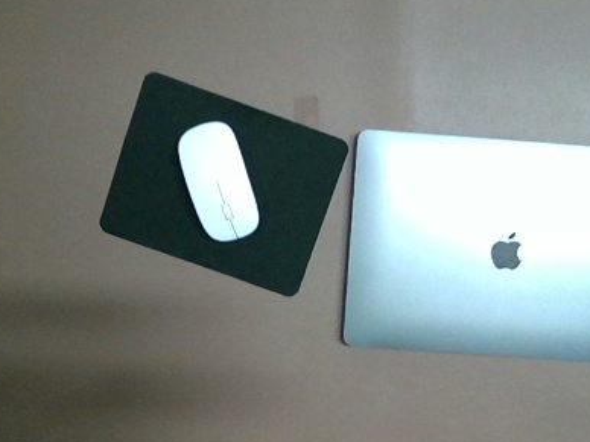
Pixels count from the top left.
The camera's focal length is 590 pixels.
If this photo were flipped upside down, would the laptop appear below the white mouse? No
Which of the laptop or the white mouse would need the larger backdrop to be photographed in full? The laptop
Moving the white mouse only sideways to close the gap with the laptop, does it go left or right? Right
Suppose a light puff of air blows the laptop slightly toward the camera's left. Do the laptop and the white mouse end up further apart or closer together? Closer together
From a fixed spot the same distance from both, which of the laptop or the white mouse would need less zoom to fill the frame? The laptop
